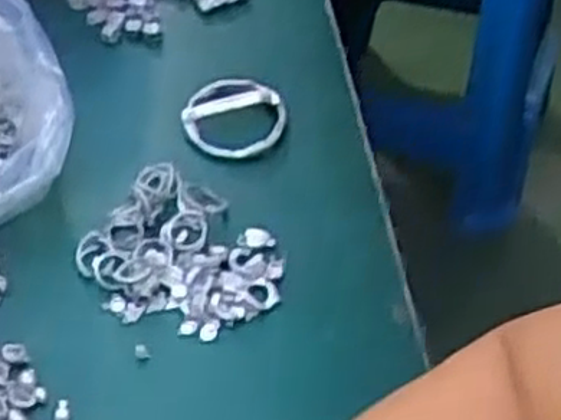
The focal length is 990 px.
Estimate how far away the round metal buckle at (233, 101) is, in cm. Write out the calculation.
Edges: (179, 119), (287, 119)
Actual span: about 6.2 cm
Apparent span = 287 - 179 = 108 px
Depth = focal length * actual span / apparent span = 990 * 6.2 / 108 = 56.8 cm
